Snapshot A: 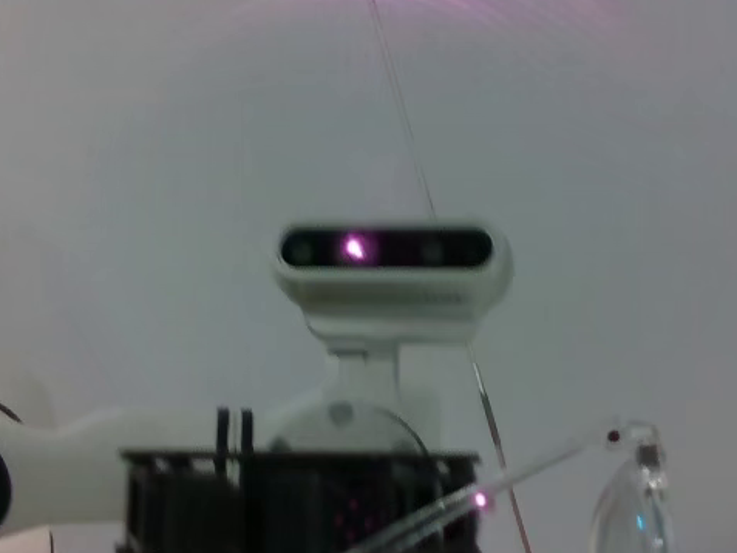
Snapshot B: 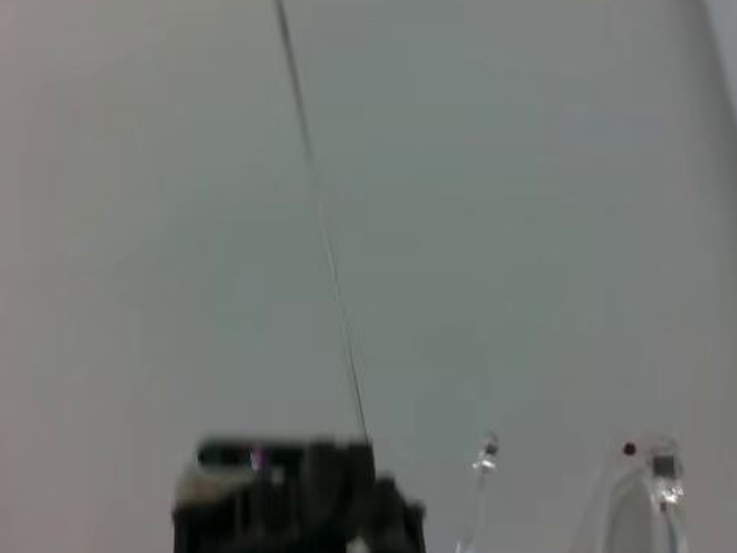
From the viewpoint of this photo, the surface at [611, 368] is 0.766 m away.
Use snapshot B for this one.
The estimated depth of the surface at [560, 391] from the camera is 0.763 m.
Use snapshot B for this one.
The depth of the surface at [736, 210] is 0.776 m.
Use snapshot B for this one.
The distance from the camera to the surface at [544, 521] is 0.757 m.
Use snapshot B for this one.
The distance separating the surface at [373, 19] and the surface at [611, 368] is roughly 0.347 m.
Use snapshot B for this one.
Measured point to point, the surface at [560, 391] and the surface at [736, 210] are 0.209 m apart.
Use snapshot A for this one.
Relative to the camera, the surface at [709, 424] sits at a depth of 0.747 m.
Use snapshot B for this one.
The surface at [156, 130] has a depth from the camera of 0.761 m.
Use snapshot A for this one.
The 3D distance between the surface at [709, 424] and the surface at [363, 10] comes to 0.424 m.
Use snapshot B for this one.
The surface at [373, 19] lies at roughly 0.772 m from the camera.
